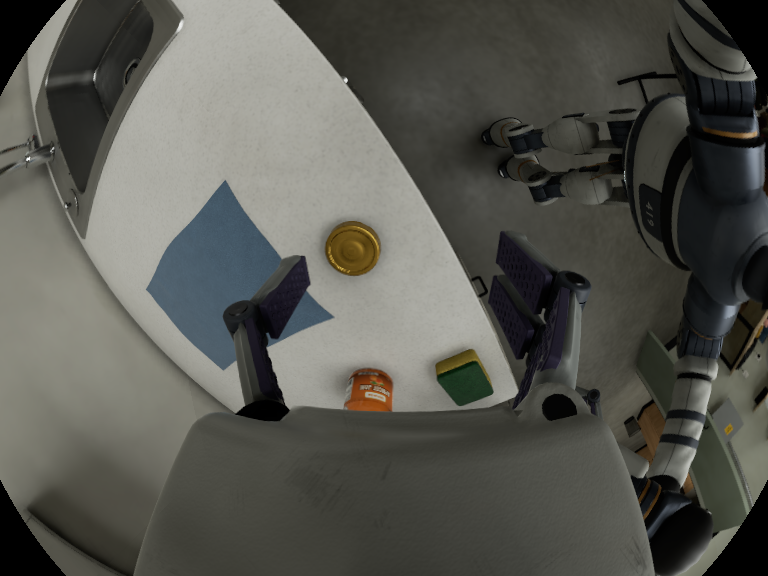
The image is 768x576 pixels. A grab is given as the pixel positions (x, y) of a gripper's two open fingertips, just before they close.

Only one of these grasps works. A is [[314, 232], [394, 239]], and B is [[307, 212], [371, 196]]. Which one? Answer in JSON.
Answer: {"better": "A", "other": "misses"}

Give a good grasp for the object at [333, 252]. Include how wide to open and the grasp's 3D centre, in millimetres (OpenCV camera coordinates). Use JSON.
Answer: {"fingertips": [[320, 233], [386, 260]], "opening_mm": 79, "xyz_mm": [-33, -44, 278]}

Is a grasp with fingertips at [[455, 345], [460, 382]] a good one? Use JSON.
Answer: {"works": false, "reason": "finger_hits_object"}

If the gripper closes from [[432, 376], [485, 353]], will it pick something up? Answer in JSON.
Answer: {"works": true}

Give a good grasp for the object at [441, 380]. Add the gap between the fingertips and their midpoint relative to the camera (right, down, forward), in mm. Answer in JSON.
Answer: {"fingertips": [[433, 375], [484, 355]], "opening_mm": 85, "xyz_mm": [112, 117, 365]}

